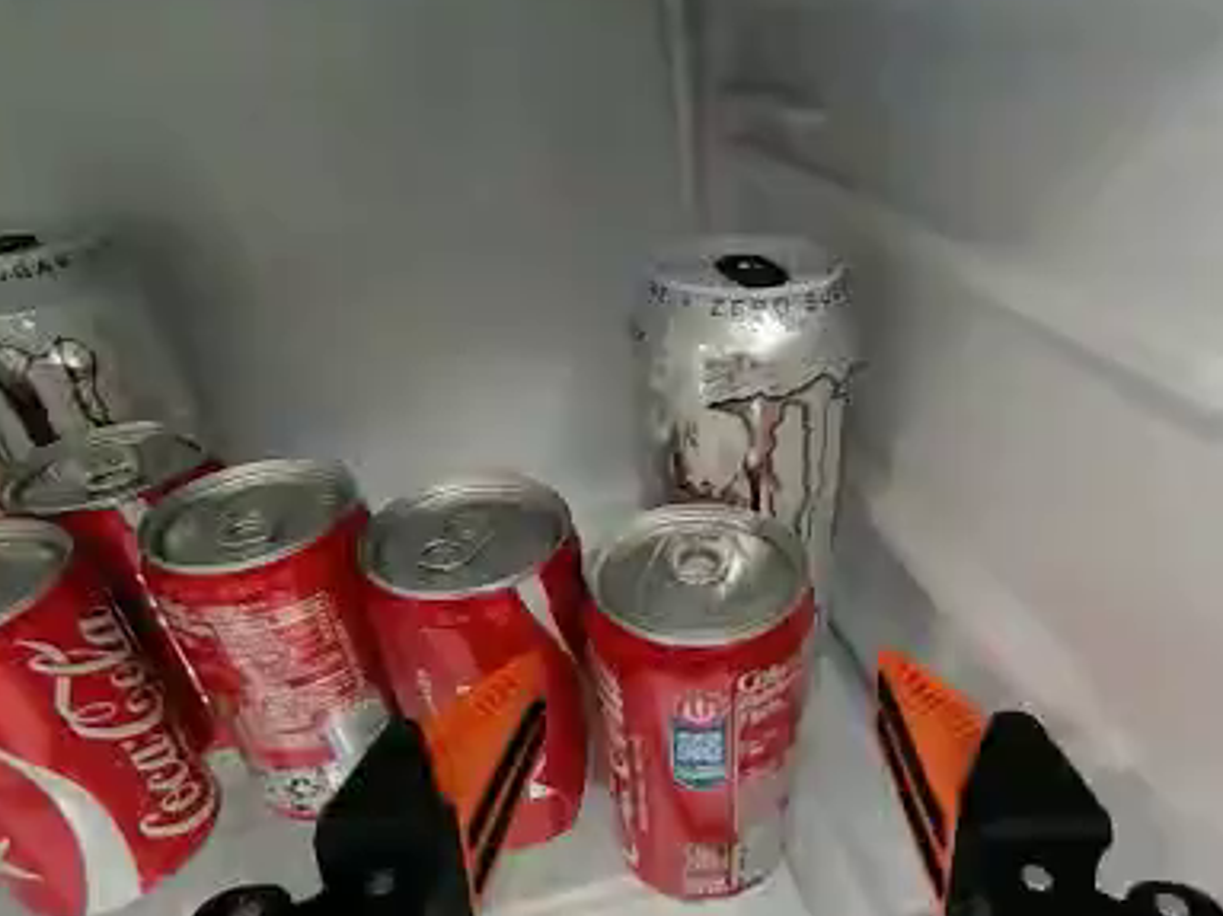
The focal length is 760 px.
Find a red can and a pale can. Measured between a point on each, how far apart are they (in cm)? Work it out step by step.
Red can: at (700, 719), depth ≈ 17.5 cm
Pale can: at (745, 400), depth ≈ 20.1 cm
Difference in the image plane ≈ 7.9 cm
Depth difference = 20.1 - 17.5 = 2.6 cm
Total distance = √(difference in the image plane² + depth difference²) = √(7.9² + 2.6²) = 8.3 cm
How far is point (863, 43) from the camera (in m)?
0.21
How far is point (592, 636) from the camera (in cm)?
18.1
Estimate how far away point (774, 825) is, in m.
0.21
